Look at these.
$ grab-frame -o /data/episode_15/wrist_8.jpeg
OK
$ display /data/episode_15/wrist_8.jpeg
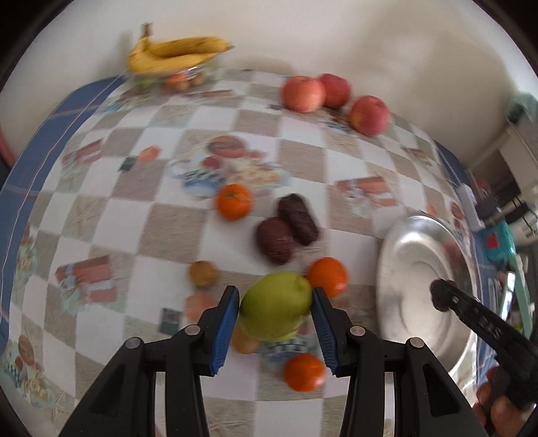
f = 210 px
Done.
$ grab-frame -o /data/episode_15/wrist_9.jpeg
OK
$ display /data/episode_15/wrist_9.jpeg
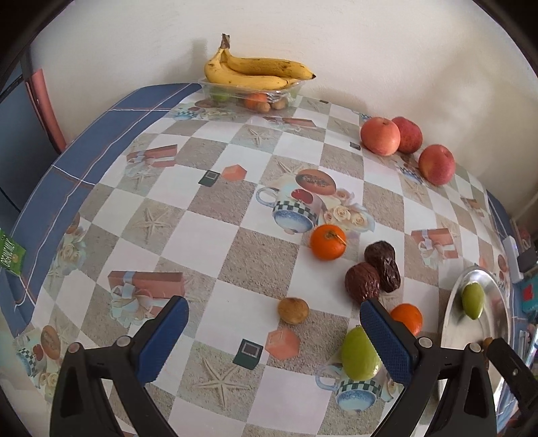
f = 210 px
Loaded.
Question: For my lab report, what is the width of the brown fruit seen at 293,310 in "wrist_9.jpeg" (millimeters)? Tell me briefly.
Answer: Maybe 27 mm.

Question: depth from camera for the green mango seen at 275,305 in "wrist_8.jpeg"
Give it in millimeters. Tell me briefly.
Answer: The depth is 99 mm.

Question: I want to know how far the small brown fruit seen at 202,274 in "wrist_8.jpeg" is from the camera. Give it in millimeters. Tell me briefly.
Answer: Approximately 165 mm.

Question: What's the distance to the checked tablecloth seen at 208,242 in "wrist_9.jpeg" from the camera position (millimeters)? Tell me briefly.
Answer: Around 205 mm.

